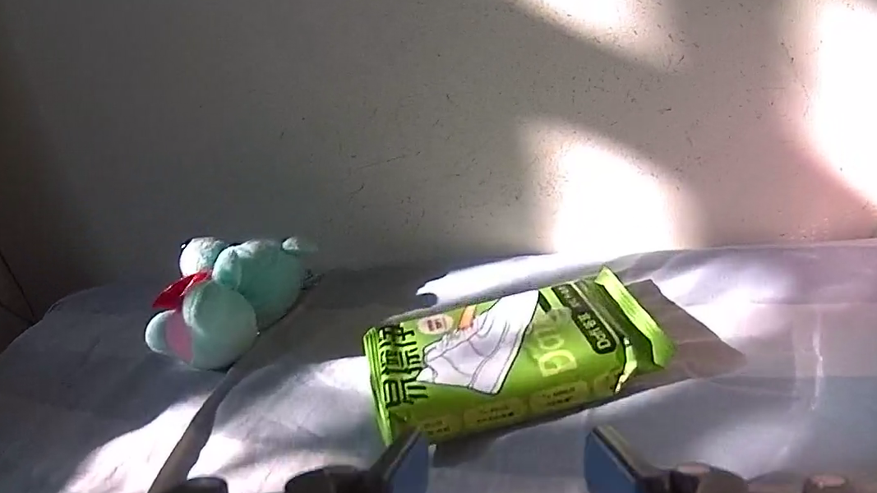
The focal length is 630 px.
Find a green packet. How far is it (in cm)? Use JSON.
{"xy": [514, 359], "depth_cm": 26.8}
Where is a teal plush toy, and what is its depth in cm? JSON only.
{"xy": [232, 292], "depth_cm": 34.2}
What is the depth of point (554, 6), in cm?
30.9
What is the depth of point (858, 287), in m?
0.288
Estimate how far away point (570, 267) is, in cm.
38.0
